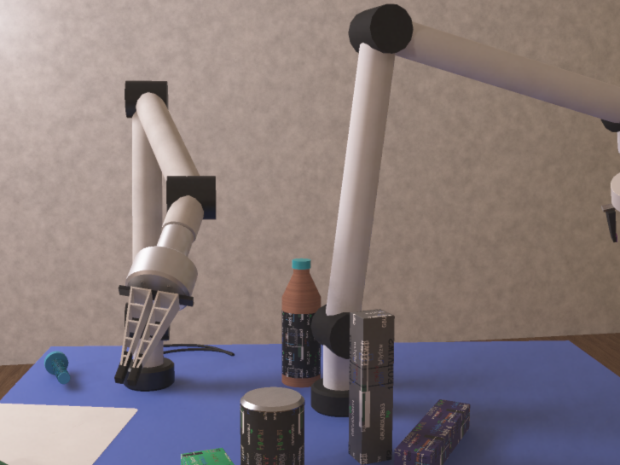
**For this photo, is pixel (318, 409) or the box near (371, 386) closer to the camera? Format: JSON**
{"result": "box near (371, 386)"}

**the depth at the bottle near (298, 328)? (Unit: cm) Format: JSON**
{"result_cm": 125.9}

**How far away from the viewer does pixel (184, 305) sit? (Unit: cm) Format: JSON**
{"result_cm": 100.8}

**What's the range from the camera to pixel (503, 78)? (Unit: cm) Format: JSON**
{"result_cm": 114.1}

**Pixel (170, 307) and pixel (22, 421): which of them is farther from the lens? Format: JSON**
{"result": "pixel (22, 421)"}

